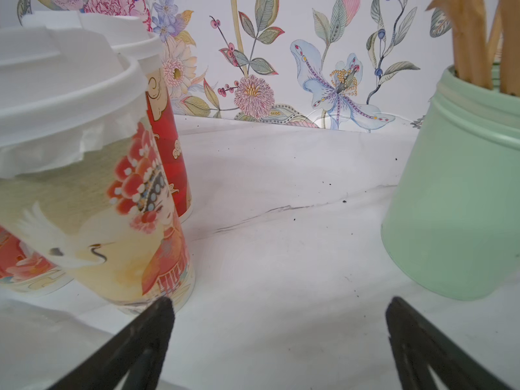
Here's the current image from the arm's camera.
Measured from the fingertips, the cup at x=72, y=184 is 10 cm away.
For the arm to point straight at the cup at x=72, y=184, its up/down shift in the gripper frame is 5 cm up.
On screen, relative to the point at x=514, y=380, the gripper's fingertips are higher.
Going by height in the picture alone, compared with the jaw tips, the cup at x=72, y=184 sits higher.
